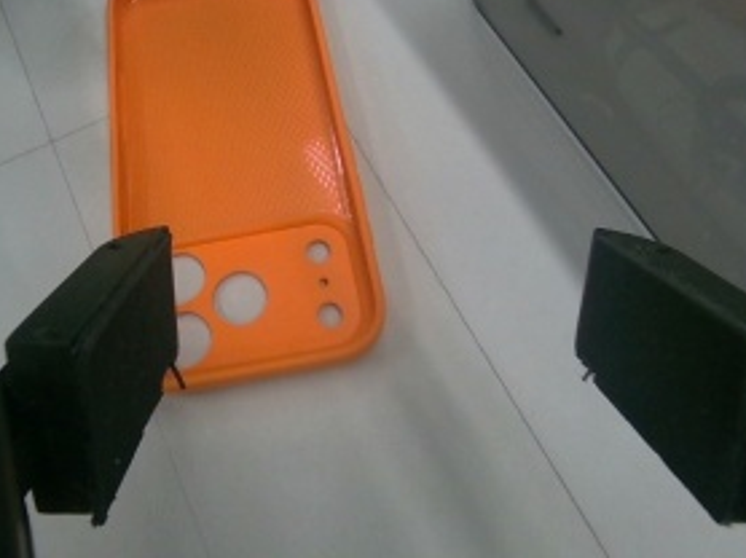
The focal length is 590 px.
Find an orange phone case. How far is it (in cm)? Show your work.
Position in the image: (232, 148)
Edges: (114, 193), (348, 145)
Size in pixels = sqrt((348 - 114)**2 + (193 - 145)**2) = 239 px
True size ~ 7.6 cm
Depth = focal length * true size / size in pixels = 590 * 7.6 / 239 = 18.8 cm
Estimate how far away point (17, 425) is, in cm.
6.6
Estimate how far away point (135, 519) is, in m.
0.158
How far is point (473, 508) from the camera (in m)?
0.155
